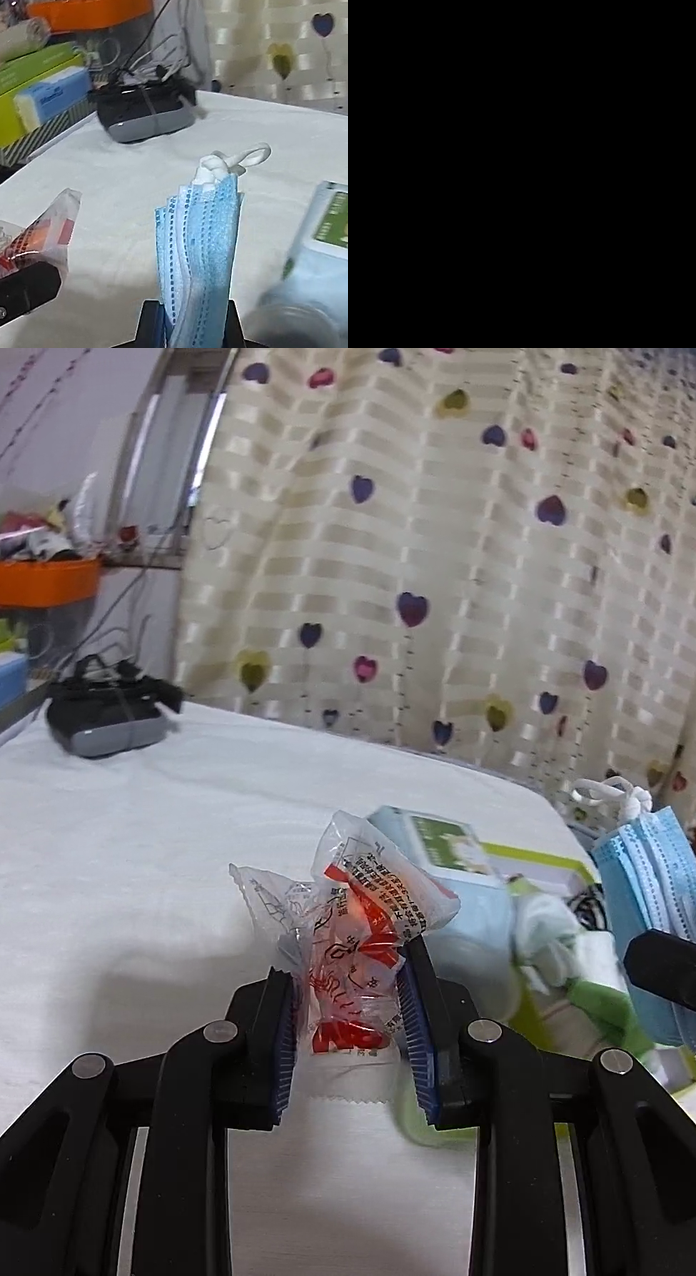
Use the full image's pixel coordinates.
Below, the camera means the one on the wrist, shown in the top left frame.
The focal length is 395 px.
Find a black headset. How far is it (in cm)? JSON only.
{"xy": [145, 114], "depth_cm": 56.0}
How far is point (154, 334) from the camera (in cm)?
10.1
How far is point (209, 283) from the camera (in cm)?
10.3
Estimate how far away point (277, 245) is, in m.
0.376
